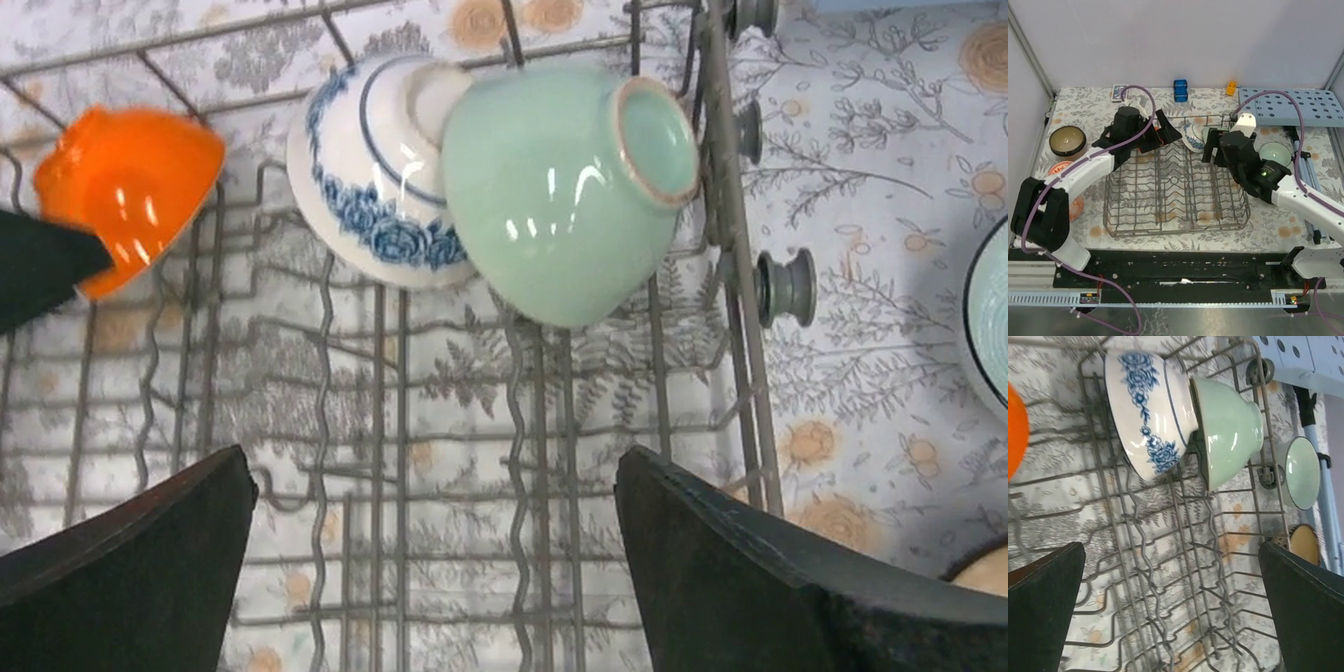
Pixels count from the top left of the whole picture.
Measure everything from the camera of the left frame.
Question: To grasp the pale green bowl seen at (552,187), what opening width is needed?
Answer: 10.1 cm

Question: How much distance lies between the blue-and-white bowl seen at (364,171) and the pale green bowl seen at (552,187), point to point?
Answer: 8.2 cm

